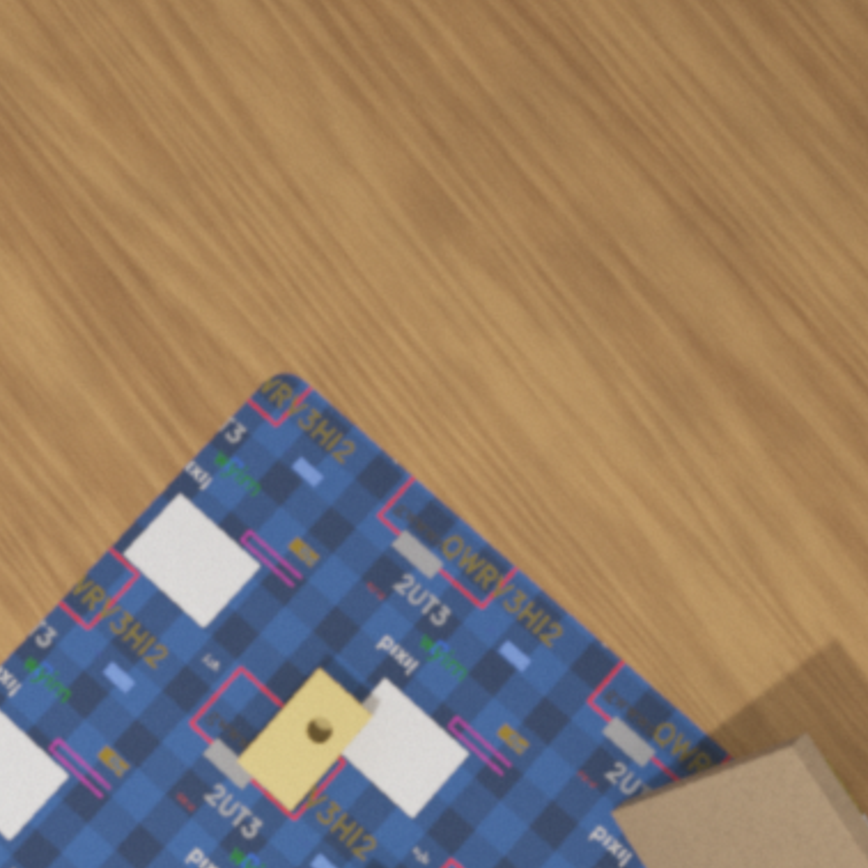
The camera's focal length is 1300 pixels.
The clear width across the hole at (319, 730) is 14 mm.
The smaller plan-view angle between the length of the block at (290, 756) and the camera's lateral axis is 49°.
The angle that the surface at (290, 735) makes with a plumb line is 90°.
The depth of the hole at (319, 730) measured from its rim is 21 mm.
